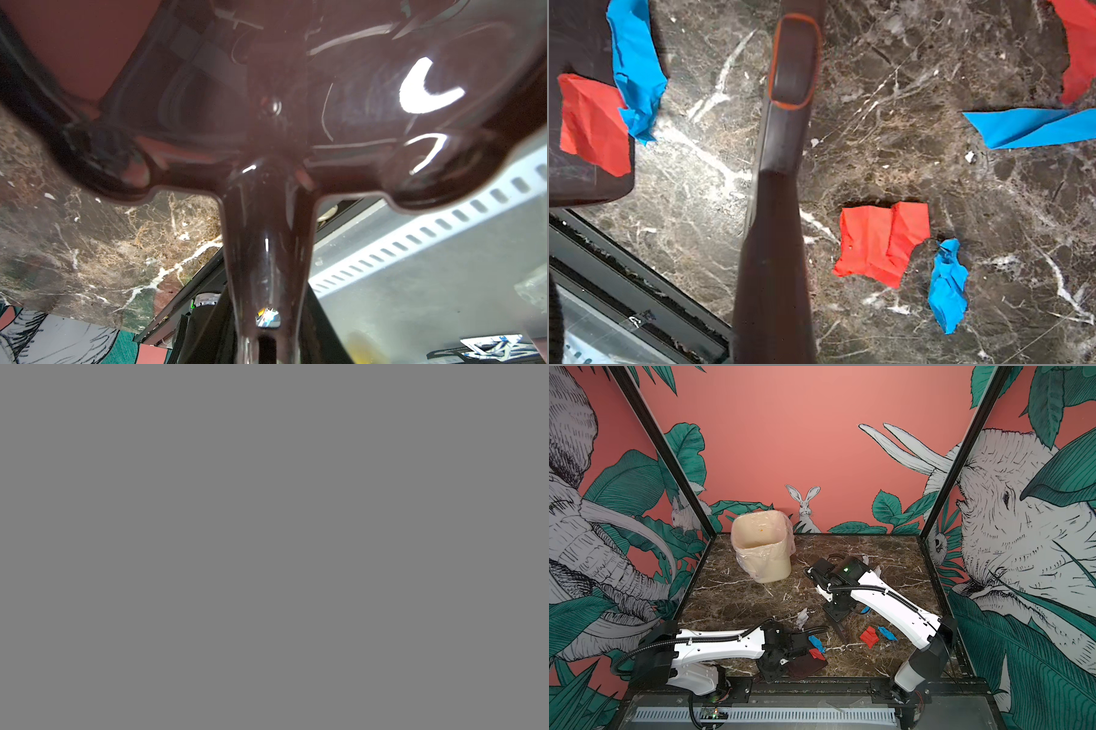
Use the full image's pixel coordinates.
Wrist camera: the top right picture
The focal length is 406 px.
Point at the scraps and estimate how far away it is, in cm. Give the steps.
Location: (592, 124)
Opposite edges: (592, 80), (596, 165)
Size in pixels = √((596 - 592)² + (165 - 80)²) = 85 px
True size ≈ 5.6 cm
Depth = focal length × true size / size in pixels = 406 × 5.6 / 85 = 26.7 cm
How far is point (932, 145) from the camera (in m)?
0.29
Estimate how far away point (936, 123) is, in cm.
28.8
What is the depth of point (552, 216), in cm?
30.4
